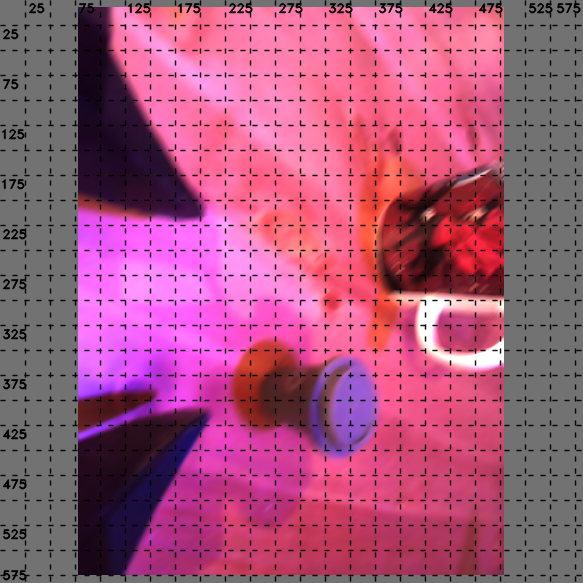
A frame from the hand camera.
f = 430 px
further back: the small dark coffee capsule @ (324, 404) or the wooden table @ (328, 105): the wooden table
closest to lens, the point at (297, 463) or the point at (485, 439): the point at (297, 463)
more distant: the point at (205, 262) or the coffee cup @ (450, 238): the coffee cup @ (450, 238)
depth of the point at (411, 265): 0.224 metres
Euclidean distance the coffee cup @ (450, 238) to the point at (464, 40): 0.227 metres
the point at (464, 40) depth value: 0.338 metres
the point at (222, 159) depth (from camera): 0.172 metres
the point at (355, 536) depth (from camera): 0.215 metres
